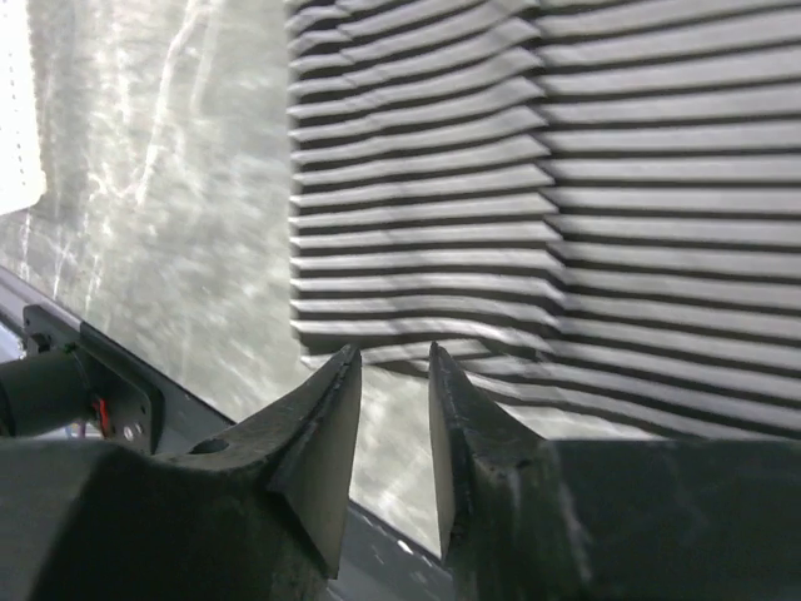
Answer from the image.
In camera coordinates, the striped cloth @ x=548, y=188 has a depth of 18.4 centimeters.
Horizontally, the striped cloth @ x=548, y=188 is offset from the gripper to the right.
